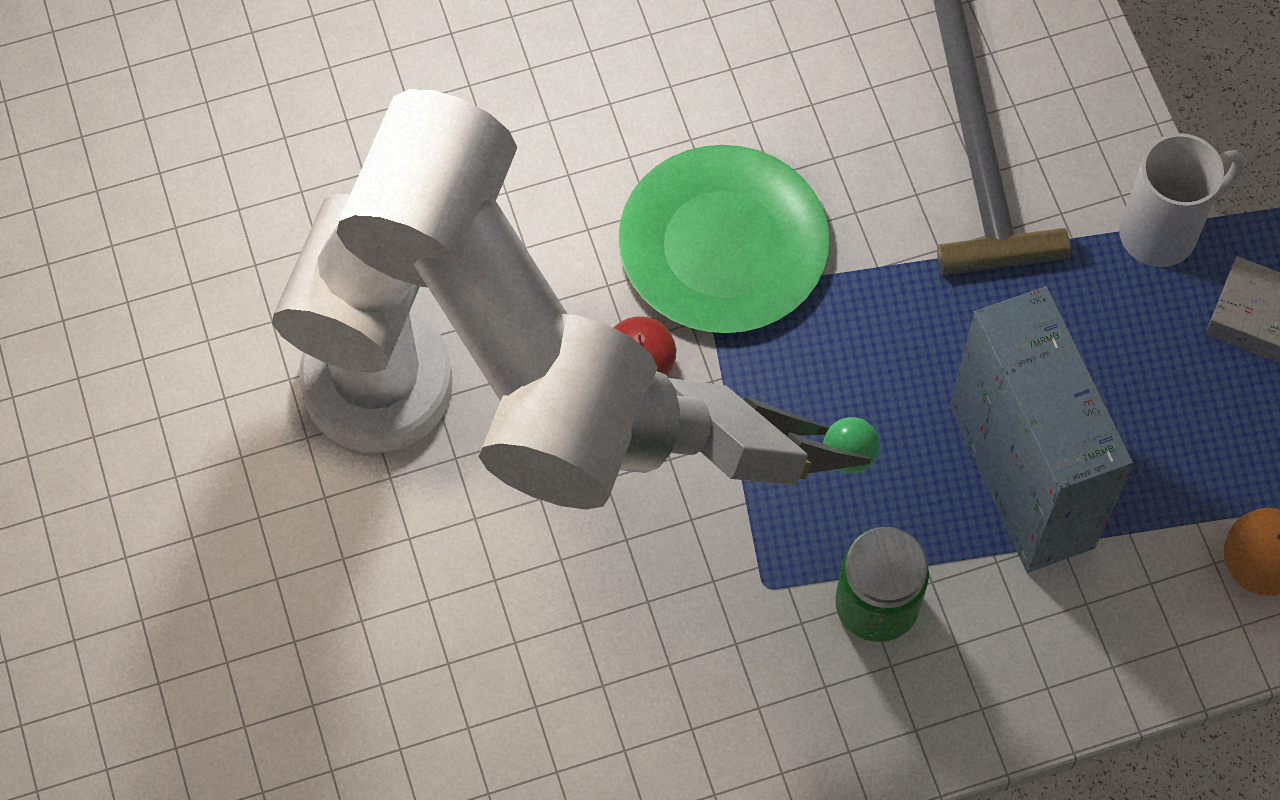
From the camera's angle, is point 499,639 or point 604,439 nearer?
point 604,439

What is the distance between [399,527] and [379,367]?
18.7cm

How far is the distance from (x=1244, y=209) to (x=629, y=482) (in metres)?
1.081

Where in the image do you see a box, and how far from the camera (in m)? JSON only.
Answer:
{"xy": [1038, 429], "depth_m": 1.994}

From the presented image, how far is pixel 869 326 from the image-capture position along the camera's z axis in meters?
2.234

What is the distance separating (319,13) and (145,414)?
41.1 centimetres

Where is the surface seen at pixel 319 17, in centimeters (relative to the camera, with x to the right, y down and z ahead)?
(-28.7, -34.3, 235.7)

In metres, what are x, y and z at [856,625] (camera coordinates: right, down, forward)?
(0.173, 0.180, 2.098)

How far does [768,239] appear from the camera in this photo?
7.422ft

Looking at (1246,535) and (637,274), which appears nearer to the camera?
(1246,535)

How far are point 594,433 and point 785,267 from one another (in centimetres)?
50.0

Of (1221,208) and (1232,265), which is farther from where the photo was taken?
(1221,208)

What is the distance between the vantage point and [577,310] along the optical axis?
7.354ft

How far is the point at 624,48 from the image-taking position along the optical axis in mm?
2344

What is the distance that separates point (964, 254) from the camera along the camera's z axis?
7.323ft

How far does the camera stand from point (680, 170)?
7.477ft

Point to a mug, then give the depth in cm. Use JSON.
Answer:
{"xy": [1180, 179], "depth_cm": 223.9}

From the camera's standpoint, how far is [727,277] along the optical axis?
2248 millimetres

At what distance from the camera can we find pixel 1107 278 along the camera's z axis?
2.252 m
